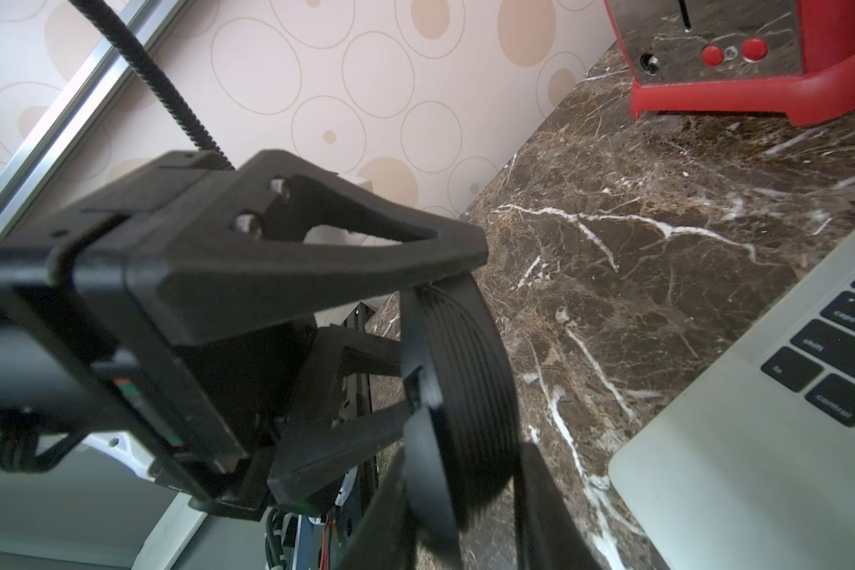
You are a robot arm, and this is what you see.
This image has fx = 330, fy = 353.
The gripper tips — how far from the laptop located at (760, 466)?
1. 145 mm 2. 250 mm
1

